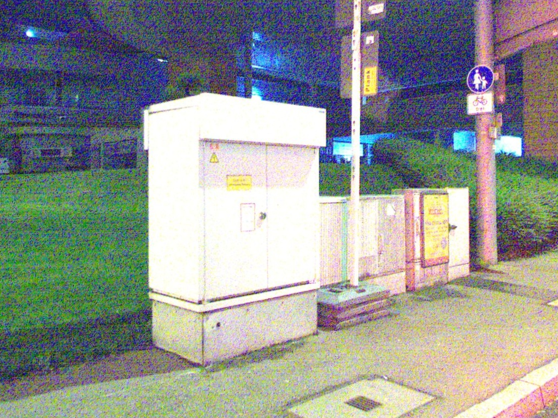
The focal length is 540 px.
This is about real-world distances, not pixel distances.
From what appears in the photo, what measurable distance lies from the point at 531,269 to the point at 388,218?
10.00 ft

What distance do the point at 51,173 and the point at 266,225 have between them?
10779 mm

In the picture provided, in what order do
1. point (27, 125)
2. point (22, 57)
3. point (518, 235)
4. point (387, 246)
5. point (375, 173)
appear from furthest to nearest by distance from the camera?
point (27, 125)
point (22, 57)
point (375, 173)
point (518, 235)
point (387, 246)

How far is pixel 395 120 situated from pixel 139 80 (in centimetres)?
2501

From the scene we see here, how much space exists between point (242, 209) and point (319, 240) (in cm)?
91

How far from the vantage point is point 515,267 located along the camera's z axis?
814 cm

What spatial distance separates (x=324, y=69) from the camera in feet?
165

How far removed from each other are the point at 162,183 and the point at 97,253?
2.56 m

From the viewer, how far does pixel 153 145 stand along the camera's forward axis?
4.30 meters

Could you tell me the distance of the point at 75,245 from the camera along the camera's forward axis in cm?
653

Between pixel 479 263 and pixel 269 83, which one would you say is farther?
pixel 269 83

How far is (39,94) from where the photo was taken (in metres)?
57.9

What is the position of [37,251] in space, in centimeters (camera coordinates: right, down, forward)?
(-271, 46, 606)

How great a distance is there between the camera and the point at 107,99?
50.4 metres

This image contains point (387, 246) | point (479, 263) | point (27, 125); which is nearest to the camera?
point (387, 246)

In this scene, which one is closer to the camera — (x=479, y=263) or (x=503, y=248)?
(x=479, y=263)

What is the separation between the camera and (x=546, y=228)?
10.1 metres

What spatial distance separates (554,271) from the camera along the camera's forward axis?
7.87 metres

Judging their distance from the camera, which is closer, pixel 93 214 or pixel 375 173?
pixel 93 214

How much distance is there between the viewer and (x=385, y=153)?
17324 mm

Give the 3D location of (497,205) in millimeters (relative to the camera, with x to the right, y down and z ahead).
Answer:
(3563, -60, 8995)

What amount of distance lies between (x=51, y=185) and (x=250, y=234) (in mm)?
8314

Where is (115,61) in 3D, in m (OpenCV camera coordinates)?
(-15.69, -13.62, 50.75)
